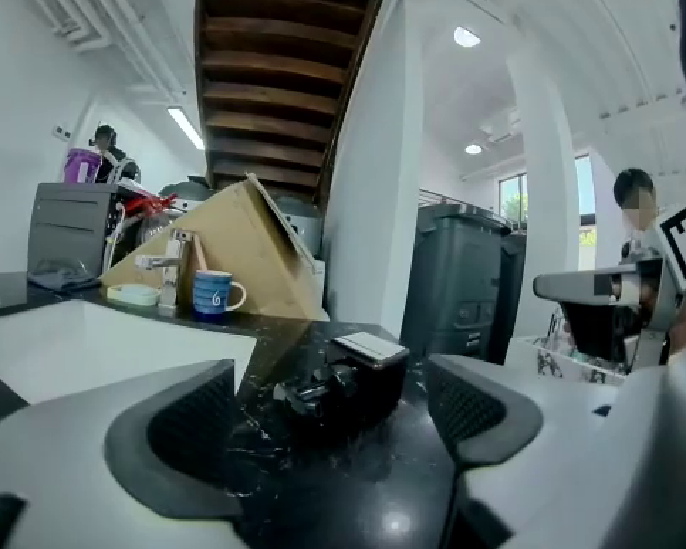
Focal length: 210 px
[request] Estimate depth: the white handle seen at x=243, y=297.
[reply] roughly 425 mm
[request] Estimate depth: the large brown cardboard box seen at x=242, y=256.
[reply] roughly 445 mm
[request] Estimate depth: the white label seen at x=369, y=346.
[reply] roughly 217 mm
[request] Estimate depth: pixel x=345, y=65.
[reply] roughly 1225 mm
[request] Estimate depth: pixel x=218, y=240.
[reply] roughly 426 mm
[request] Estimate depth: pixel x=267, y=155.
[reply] roughly 1816 mm
